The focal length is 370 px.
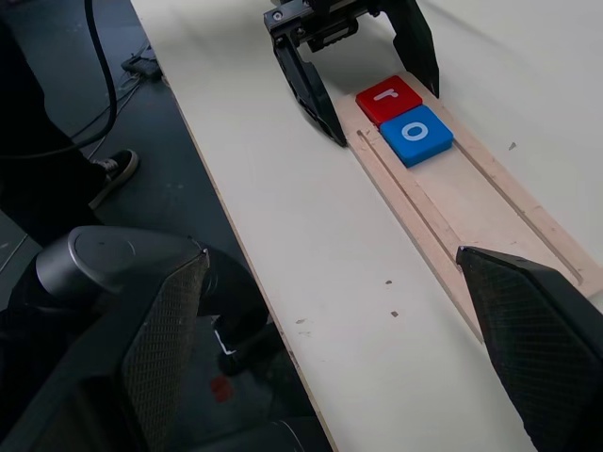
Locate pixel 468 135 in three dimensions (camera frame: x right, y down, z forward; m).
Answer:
(0.101, -0.053, 0.216)

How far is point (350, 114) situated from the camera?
0.792 ft

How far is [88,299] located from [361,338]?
0.271 m

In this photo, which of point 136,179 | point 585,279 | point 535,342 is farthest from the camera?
point 136,179

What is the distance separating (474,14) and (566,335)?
0.296m

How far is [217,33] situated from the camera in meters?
0.327

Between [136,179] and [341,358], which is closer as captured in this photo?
[341,358]

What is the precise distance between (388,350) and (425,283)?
39 millimetres

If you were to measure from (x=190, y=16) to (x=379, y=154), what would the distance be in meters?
0.250

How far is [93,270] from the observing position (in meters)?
0.335

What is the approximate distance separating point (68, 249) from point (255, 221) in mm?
217

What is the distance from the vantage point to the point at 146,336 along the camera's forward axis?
0.065m

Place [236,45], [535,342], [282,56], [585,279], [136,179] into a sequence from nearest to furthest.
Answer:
[535,342] → [585,279] → [282,56] → [236,45] → [136,179]

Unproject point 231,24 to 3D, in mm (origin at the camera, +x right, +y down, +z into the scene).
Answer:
(-58, -180, 330)

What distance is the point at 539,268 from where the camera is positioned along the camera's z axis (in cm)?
7.7

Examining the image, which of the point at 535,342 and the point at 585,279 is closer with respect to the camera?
the point at 535,342

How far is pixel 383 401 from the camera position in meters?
0.158

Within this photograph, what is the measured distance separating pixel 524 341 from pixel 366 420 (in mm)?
102

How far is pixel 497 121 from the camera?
226 mm

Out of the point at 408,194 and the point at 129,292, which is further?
the point at 408,194

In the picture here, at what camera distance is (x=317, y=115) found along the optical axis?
0.224 meters

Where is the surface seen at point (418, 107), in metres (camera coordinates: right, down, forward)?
(0.075, -0.072, 0.225)

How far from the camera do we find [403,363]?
0.165 metres
